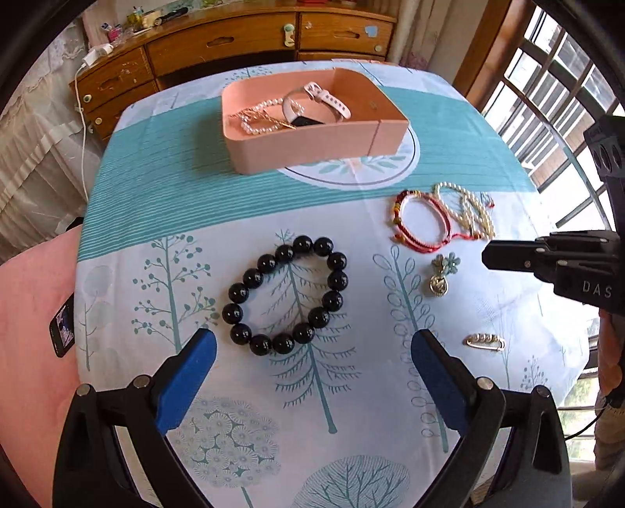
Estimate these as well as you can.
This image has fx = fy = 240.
### How far does pixel (109, 277) lie from the point of view of this shot?
About 17.1 centimeters

### How far away from the viewer does pixel (209, 453) sit?
About 13.0 centimeters

### I'd like the distance from the camera to pixel (278, 257).
About 17.7 centimeters

### In this image, is pixel (251, 240) over 40 centimeters away from the camera? Write 1 for yes and 0 for no.
0

### What's the distance from my viewpoint to pixel (236, 262)?
About 18.5 centimeters

### What depth does the camera see pixel (288, 251) at?
About 17.8 centimeters

